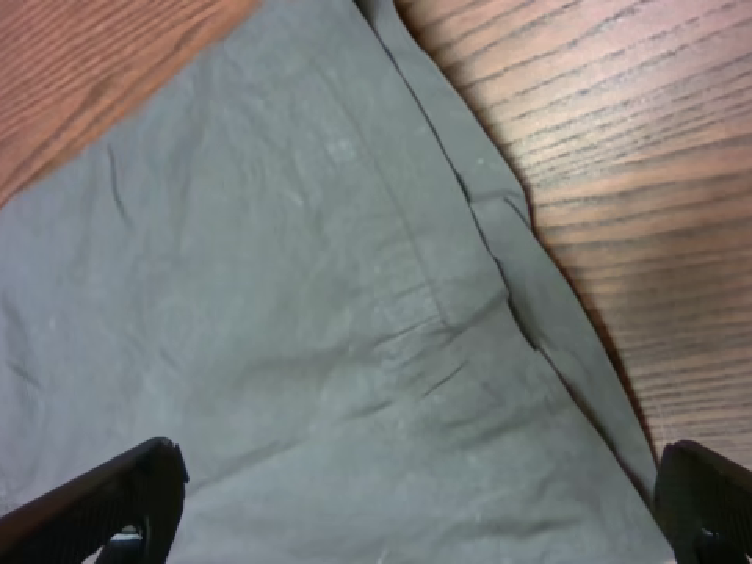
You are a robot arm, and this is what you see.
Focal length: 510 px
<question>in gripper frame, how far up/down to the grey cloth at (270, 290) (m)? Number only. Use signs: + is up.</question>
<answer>-0.046</answer>
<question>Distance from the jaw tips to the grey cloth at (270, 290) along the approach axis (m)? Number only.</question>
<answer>0.170</answer>
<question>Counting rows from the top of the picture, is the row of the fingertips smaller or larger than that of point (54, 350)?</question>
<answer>larger</answer>
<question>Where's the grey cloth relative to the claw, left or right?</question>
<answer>left</answer>
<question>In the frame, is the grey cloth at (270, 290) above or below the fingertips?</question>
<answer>above</answer>
